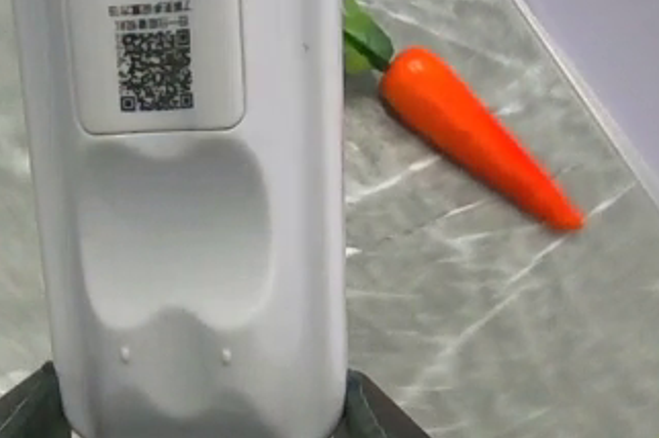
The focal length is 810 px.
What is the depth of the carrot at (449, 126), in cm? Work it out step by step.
True size ≈ 4.1 cm
Endpoints: (432, 145), (476, 99)
Size in pixels = sqrt((476 - 432)^2 + (145 - 99)^2) = 64 px
Distance from the camera = focal length * true size / size in pixels = 810 * 4.1 / 64 = 51.9 cm
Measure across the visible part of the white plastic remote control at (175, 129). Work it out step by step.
True size ≈ 4.5 cm
Endpoints: (30, 132), (339, 127)
Size in pixels = sqrt((339 - 30)^2 + (132 - 127)^2) = 309 px
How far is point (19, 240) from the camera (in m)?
0.421
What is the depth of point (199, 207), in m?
0.116
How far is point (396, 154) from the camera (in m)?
0.546
